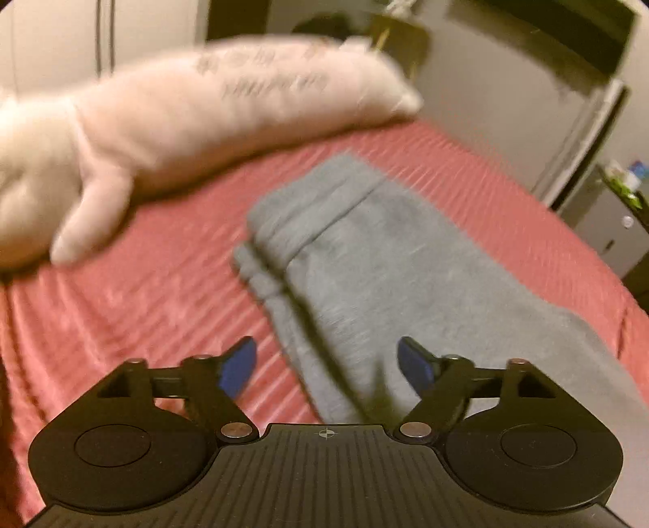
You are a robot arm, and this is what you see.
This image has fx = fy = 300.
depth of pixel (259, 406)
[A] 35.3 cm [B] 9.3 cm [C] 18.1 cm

C

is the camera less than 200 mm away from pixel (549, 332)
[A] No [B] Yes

A

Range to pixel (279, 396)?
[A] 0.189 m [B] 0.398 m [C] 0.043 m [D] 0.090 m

A

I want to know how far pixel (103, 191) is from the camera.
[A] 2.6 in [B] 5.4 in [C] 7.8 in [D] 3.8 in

C

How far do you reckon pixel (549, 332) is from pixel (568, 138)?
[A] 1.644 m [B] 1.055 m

A

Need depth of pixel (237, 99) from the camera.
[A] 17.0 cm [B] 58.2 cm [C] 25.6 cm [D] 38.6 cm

C

